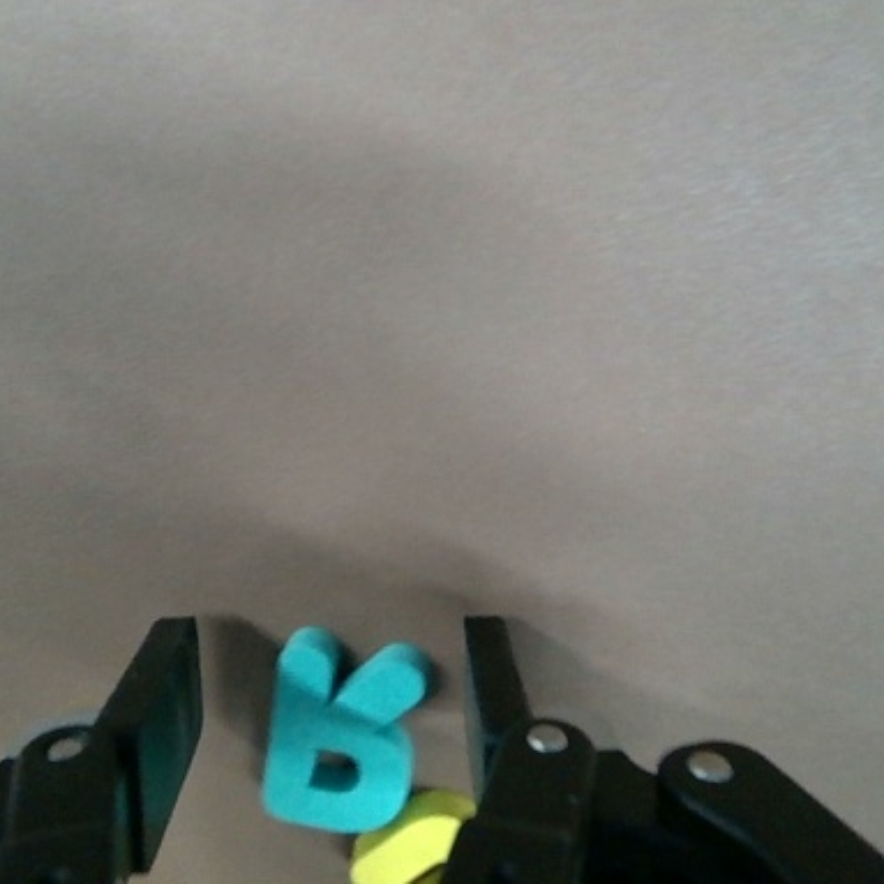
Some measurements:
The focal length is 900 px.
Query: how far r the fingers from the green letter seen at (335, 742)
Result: 1.5 cm.
